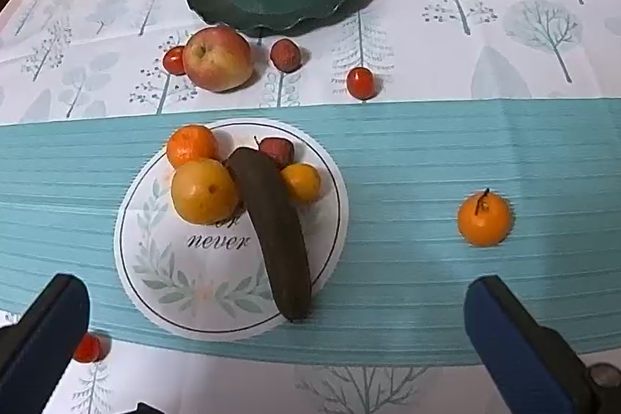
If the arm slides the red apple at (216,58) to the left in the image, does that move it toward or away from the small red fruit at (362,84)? away from
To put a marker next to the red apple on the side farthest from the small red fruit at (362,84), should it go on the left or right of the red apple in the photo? left
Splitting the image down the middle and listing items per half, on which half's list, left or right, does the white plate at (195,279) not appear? right
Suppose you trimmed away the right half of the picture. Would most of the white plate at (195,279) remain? yes
